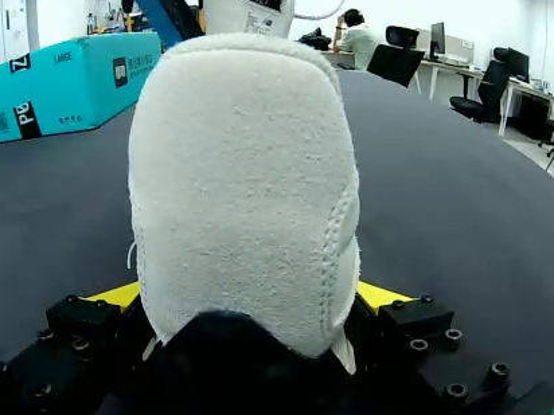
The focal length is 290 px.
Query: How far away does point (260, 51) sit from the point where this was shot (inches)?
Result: Approximately 2 in
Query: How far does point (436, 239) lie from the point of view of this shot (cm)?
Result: Approximately 18 cm
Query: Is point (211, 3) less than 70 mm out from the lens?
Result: No
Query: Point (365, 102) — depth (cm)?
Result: Approximately 51 cm
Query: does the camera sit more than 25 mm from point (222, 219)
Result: Yes
